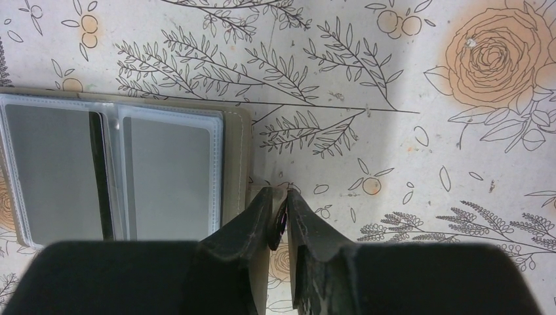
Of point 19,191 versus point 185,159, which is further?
point 19,191

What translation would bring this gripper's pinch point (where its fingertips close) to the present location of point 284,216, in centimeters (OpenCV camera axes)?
(0.3, 1.1, 0.3)

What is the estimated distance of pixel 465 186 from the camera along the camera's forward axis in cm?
13.6

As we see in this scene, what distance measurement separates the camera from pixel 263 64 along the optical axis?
0.14 meters

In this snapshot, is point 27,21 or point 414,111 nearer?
point 414,111

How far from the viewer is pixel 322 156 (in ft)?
0.47

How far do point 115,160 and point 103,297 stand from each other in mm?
139

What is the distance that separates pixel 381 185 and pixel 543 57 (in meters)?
0.09

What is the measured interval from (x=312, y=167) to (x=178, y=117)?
7.0cm

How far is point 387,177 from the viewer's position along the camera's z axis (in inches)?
5.57

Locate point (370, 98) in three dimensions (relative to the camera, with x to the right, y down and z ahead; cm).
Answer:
(4.2, -3.0, 13.4)

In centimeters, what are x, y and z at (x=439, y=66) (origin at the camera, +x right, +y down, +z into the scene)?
(7.1, -4.2, 12.5)

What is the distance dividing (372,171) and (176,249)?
0.12 meters

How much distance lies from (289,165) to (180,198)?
2.34 inches

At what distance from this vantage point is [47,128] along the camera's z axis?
150 millimetres

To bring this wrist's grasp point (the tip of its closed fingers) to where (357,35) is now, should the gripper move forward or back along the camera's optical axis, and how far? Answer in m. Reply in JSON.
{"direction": "back", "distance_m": 0.022}

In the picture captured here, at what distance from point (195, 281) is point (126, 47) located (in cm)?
15.1

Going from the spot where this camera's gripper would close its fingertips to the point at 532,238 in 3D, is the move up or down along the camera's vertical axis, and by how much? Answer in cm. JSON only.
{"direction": "down", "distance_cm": 2.0}

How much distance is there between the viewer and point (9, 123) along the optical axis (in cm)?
15.2

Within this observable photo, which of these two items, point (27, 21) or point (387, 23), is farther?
point (27, 21)

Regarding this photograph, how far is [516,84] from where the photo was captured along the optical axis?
12.2 cm

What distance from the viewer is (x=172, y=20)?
140 mm

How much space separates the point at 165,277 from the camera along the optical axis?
31mm

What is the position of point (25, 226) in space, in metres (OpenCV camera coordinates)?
(-0.156, 0.040, 0.171)

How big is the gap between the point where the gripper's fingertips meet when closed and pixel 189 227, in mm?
51
